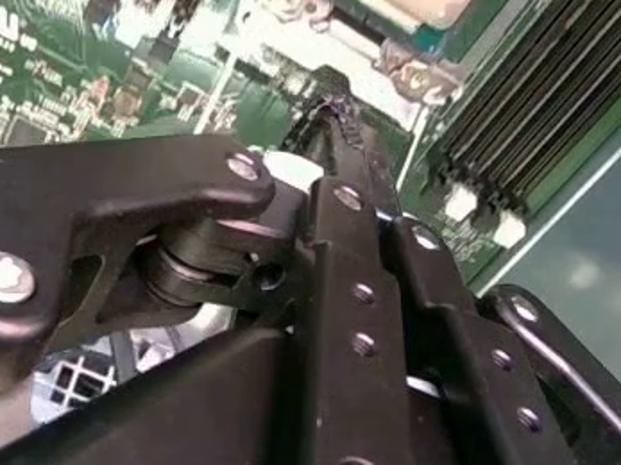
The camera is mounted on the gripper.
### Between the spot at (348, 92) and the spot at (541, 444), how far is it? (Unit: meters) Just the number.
0.147

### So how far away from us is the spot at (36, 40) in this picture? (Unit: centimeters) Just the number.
21.3

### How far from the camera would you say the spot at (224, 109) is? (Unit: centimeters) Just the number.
22.8

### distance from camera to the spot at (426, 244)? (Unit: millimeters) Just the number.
132

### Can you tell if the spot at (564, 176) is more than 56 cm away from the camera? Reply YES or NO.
NO

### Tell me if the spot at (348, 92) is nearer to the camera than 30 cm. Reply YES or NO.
YES

